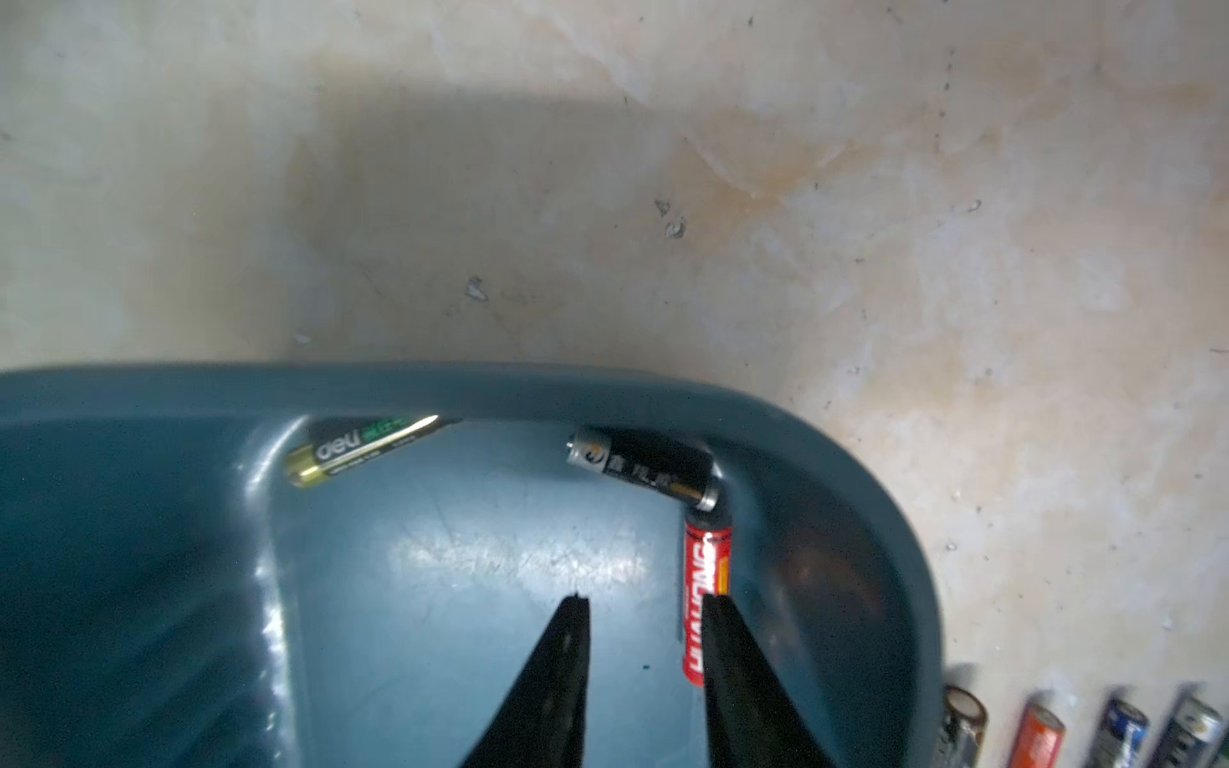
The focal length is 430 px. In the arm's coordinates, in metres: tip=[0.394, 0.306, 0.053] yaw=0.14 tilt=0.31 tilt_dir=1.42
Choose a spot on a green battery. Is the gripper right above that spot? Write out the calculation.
Green battery: at (347, 441)
Going straight down, the gripper lands at: (631, 541)
Error right in the image ≈ -0.072 m
Error up in the image ≈ 0.033 m
Image right, in the arm's axes = (cos(yaw), sin(yaw)) = (cos(0.14), sin(0.14)) = (0.990, 0.140)
Image up, in the arm's axes = (-sin(yaw), cos(yaw)) = (-0.140, 0.990)
Move = error right * image right + error up * image up = -0.072 * (0.990, 0.140) + 0.033 * (-0.140, 0.990) = (-0.076, 0.023) m
New position = tip + move = (0.394, 0.306) + (-0.076, 0.023) = (0.318, 0.329) m
Distance to move = sqrt((-0.076)^2 + 0.023^2) = 0.079 m
Lined up (within 0.02 m)? 0.079 >= 0.02, so no
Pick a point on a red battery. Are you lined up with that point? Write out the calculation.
Red battery: at (706, 526)
Going straight down, the gripper lands at: (631, 541)
Error right in the image ≈ 0.020 m
Error up in the image ≈ 0.008 m
Image right, in the arm's axes = (cos(yaw), sin(yaw)) = (cos(0.14), sin(0.14)) = (0.990, 0.140)
Image up, in the arm's axes = (-sin(yaw), cos(yaw)) = (-0.140, 0.990)
Move = error right * image right + error up * image up = 0.020 * (0.990, 0.140) + 0.008 * (-0.140, 0.990) = (0.019, 0.011) m
New position = tip + move = (0.394, 0.306) + (0.019, 0.011) = (0.413, 0.317) m
Distance to move = sqrt(0.019^2 + 0.011^2) = 0.022 m
Lined up (within 0.02 m)? 0.022 >= 0.02, so no
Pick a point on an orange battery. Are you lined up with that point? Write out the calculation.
Orange battery: at (1043, 721)
Going straight down, the gripper lands at: (631, 541)
Error right in the image ≈ 0.150 m
Error up in the image ≈ -0.073 m
Image right, in the arm's axes = (cos(yaw), sin(yaw)) = (cos(0.14), sin(0.14)) = (0.990, 0.140)
Image up, in the arm's axes = (-sin(yaw), cos(yaw)) = (-0.140, 0.990)
Move = error right * image right + error up * image up = 0.150 * (0.990, 0.140) + (-0.073) * (-0.140, 0.990) = (0.159, -0.051) m
New position = tip + move = (0.394, 0.306) + (0.159, -0.051) = (0.553, 0.255) m
Distance to move = sqrt(0.159^2 + (-0.051)^2) = 0.167 m
Lined up (within 0.02 m)? 0.167 >= 0.02, so no
